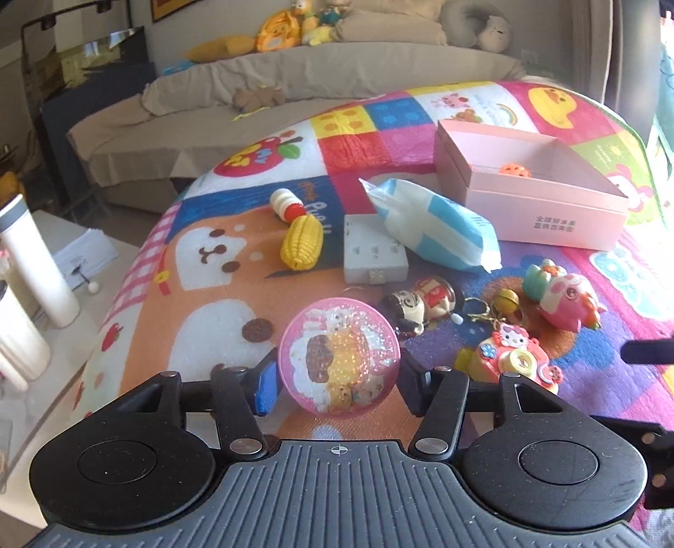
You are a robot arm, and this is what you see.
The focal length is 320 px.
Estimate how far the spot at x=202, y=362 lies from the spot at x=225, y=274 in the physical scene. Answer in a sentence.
It comes to 9.1cm.
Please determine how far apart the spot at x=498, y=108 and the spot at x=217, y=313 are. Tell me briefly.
approx 56.5cm
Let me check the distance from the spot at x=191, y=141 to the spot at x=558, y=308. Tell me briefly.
About 123.6cm, straight-line.
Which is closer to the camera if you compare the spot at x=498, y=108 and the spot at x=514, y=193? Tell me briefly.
The spot at x=514, y=193, it seems.
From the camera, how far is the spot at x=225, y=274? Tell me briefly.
Roughly 25.9cm.
